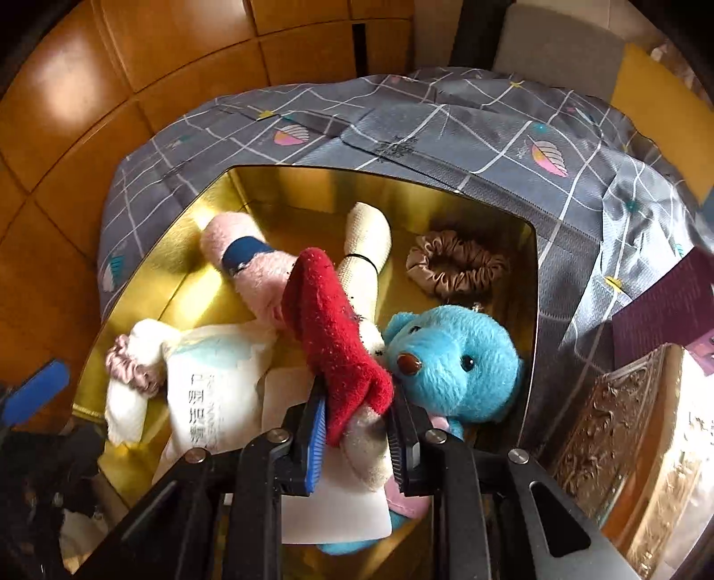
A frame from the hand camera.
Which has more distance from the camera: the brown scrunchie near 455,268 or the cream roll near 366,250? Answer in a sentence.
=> Comparing how far the cream roll near 366,250 and the brown scrunchie near 455,268 are from the camera, the farther is the brown scrunchie.
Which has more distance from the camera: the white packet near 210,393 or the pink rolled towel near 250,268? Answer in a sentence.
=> Comparing how far the pink rolled towel near 250,268 and the white packet near 210,393 are from the camera, the farther is the pink rolled towel.
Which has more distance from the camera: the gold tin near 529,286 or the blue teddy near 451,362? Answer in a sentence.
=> Comparing how far the blue teddy near 451,362 and the gold tin near 529,286 are from the camera, the farther is the gold tin.
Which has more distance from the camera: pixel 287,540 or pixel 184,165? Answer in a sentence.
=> Comparing how far pixel 184,165 and pixel 287,540 are from the camera, the farther is pixel 184,165.
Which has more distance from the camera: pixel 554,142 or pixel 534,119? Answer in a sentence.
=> Comparing how far pixel 534,119 and pixel 554,142 are from the camera, the farther is pixel 534,119.
